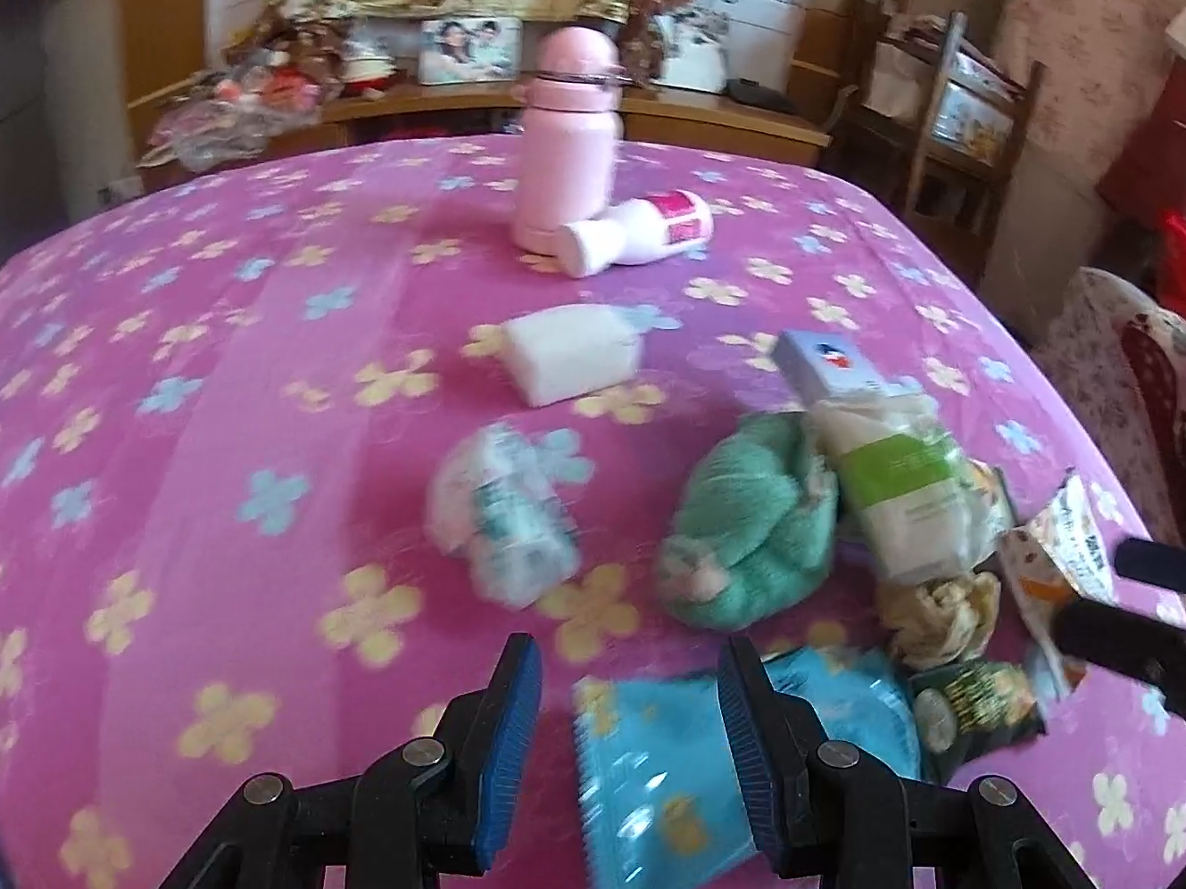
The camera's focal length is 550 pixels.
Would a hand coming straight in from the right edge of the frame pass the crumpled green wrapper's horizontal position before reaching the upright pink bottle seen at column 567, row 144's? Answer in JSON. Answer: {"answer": "yes"}
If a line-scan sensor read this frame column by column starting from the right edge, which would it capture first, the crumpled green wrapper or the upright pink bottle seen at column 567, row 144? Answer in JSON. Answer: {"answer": "the crumpled green wrapper"}
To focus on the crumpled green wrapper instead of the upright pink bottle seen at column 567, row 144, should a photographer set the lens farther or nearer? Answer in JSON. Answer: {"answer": "nearer"}
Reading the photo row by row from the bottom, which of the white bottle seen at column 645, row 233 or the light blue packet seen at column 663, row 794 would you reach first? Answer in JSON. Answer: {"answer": "the light blue packet"}
